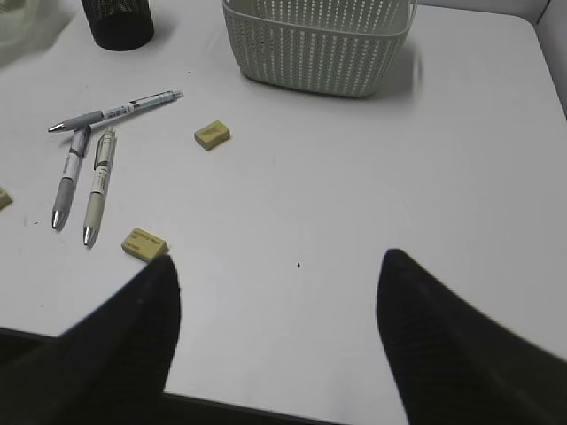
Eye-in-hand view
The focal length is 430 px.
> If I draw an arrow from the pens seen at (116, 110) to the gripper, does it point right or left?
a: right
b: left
a
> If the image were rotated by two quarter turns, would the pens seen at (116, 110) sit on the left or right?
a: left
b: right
b
